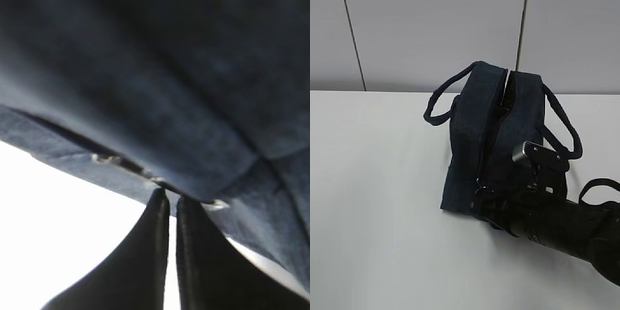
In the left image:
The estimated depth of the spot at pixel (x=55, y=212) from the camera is 25.1cm.
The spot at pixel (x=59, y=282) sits 22.0cm from the camera.
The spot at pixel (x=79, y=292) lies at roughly 6.2cm from the camera.
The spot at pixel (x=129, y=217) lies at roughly 20.1cm from the camera.
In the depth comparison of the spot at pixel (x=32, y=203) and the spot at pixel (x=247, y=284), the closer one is the spot at pixel (x=247, y=284).
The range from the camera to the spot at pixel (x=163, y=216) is 9.8cm.
